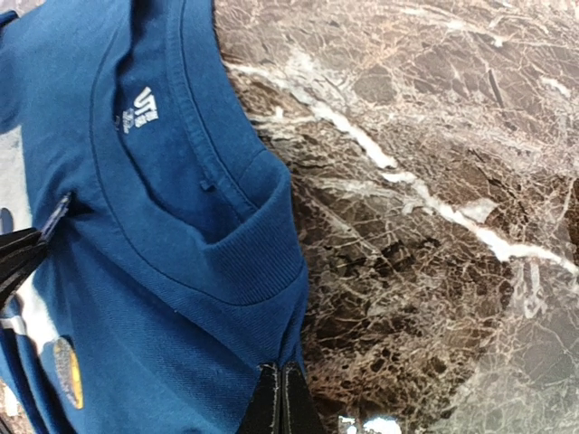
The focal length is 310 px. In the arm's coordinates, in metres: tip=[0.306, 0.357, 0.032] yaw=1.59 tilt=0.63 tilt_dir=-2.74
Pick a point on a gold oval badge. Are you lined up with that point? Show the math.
Gold oval badge: pixel (65, 356)
Going straight down, the gripper lands at: (292, 361)
Offset right in the picture ~ -0.127 m
Offset up in the picture ~ -0.020 m
Picture right, in the arm's axes = (cos(yaw), sin(yaw)) = (cos(1.59), sin(1.59)) = (-0.019, 1.000)
Picture up, in the arm's axes = (-sin(yaw), cos(yaw)) = (-1.000, -0.019)
Move = offset right * picture right + offset up * picture up = -0.127 * (-0.019, 1.000) + (-0.020) * (-1.000, -0.019) = (0.022, -0.127) m
Goal = tip + move = (0.306, 0.357) + (0.022, -0.127) = (0.328, 0.230) m
Length of the move = sqrt(0.022**2 + (-0.127)**2) = 0.129 m
Lined up (within 0.02 m)? 0.129 >= 0.02, so no
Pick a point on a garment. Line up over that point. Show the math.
Garment: pixel (167, 289)
Going straight down, the gripper lands at: (292, 361)
Offset right in the picture ~ -0.049 m
Offset up in the picture ~ 0.026 m
Picture right, in the arm's axes = (cos(yaw), sin(yaw)) = (cos(1.59), sin(1.59)) = (-0.019, 1.000)
Picture up, in the arm's axes = (-sin(yaw), cos(yaw)) = (-1.000, -0.019)
Move = offset right * picture right + offset up * picture up = -0.049 * (-0.019, 1.000) + 0.026 * (-1.000, -0.019) = (-0.025, -0.049) m
Goal = tip + move = (0.306, 0.357) + (-0.025, -0.049) = (0.281, 0.308) m
Length of the move = sqrt((-0.025)**2 + (-0.049)**2) = 0.055 m
Lined up already (within 0.02 m)? 0.055 >= 0.02, so no
